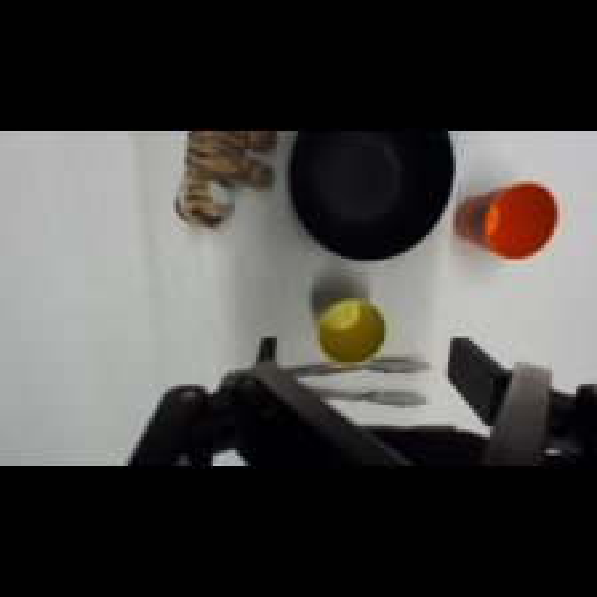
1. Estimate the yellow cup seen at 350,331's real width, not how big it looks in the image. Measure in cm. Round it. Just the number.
8
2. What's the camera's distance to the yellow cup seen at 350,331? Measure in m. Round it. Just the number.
0.43
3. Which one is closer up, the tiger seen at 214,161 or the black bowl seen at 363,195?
tiger
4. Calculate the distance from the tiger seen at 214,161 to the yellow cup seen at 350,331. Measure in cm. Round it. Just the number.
26
